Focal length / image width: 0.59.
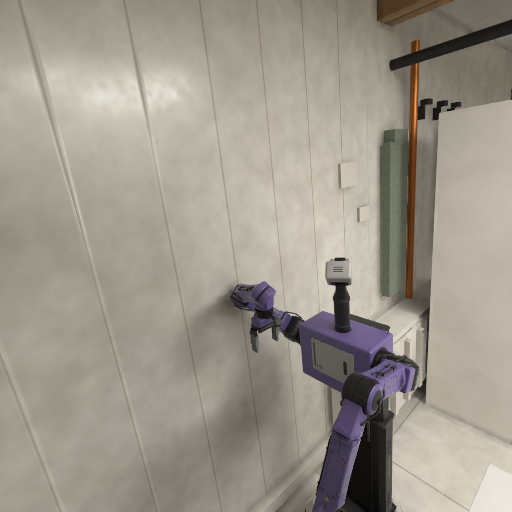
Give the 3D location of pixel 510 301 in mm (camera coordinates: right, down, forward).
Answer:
(1550, 277, 1899)

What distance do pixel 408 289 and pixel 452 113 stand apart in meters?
1.391

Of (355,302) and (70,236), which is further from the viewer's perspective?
(355,302)

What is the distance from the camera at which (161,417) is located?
1.334m

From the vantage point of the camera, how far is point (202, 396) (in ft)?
4.799

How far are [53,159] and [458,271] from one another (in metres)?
2.298

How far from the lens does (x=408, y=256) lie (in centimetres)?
258.0

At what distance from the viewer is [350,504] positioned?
5.338ft

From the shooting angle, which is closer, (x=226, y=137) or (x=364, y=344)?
(x=364, y=344)

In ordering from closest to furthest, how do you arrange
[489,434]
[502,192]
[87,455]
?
[87,455] → [502,192] → [489,434]

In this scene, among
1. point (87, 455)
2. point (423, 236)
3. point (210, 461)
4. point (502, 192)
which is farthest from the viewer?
point (423, 236)

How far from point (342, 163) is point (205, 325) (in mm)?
1253

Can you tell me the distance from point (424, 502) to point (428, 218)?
86.38 inches

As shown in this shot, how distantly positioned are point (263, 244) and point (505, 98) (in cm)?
446.4

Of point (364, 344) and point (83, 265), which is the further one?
point (364, 344)

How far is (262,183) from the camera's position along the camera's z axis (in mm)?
1525

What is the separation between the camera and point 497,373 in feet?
6.751

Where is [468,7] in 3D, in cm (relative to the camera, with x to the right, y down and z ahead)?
(167.0, -195.3, 245.0)

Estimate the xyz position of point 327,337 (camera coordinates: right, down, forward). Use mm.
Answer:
(279, 318, 1217)

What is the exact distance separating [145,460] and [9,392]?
632mm

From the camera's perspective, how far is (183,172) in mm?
1245

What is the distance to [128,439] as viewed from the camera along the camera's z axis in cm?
124.8

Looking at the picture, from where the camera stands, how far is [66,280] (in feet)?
3.370
